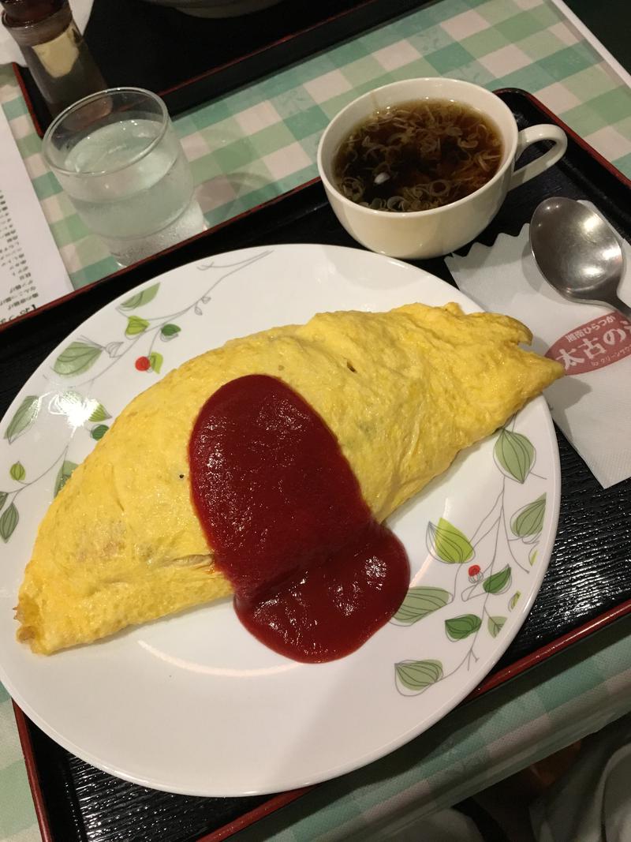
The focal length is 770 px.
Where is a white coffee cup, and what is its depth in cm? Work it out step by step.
Location: (446, 216)
Endpoints: (332, 206), (561, 130)
Apparent size = √((561 − 332)² + (206 − 130)²) = 241 px
Real size ≈ 11.2 cm
Depth = focal length × real size / apparent size = 770 × 11.2 / 241 = 35.8 cm
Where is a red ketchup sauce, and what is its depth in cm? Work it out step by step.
Location: (292, 524)
Endpoints: (226, 385), (352, 650)
Apparent size = √((352 − 226)² + (650 − 385)²) = 293 px
Real size ≈ 11.5 cm
Depth = focal length × real size / apparent size = 770 × 11.5 / 293 = 30.2 cm
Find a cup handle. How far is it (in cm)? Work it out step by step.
Location: (543, 159)
Endpoints: (509, 189), (556, 125)
Apparent size = √((556 − 509)² + (189 − 125)²) = 79 px
Real size ≈ 3.7 cm
Depth = focal length × real size / apparent size = 770 × 3.7 / 79 = 36.1 cm
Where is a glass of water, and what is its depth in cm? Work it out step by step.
Location: (125, 172)
Endpoints: (84, 99), (167, 246)
Apparent size = √((167 − 84)² + (246 − 99)²) = 169 px
Real size ≈ 9.4 cm
Depth = focal length × real size / apparent size = 770 × 9.4 / 169 = 42.8 cm
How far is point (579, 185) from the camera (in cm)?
39.6
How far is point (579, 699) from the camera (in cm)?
30.2
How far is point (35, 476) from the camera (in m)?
0.346
